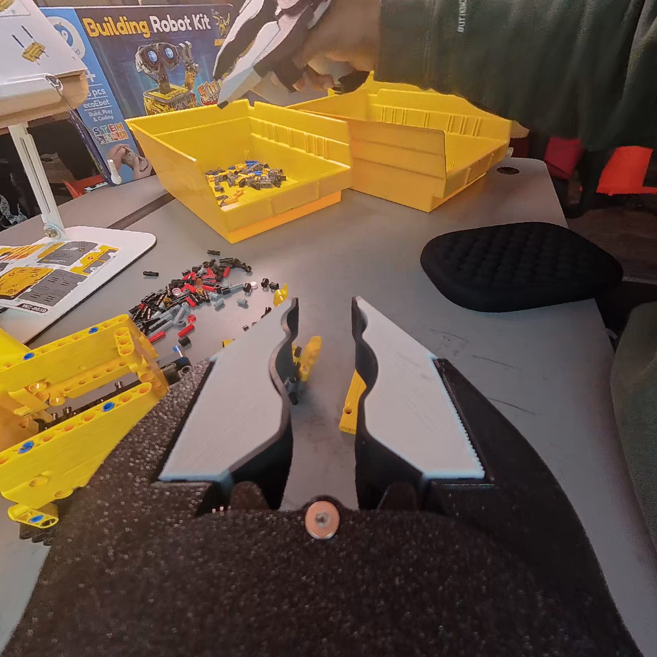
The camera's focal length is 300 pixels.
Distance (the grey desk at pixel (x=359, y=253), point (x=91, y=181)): 2.226 m
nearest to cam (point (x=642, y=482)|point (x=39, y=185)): point (x=642, y=482)
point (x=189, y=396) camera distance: 0.082 m
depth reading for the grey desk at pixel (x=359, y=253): 0.357 m
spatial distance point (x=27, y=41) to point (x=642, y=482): 0.585 m
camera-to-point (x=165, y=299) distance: 0.300 m
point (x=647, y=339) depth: 0.214 m
